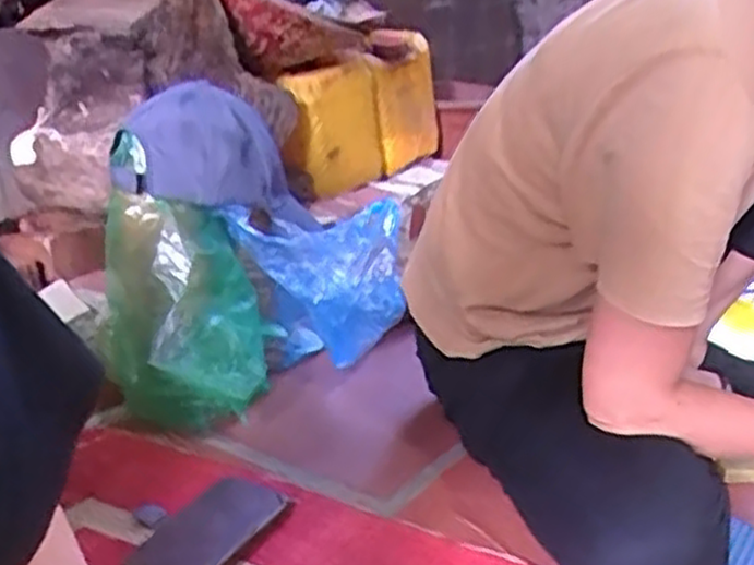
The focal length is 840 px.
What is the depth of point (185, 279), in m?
0.84
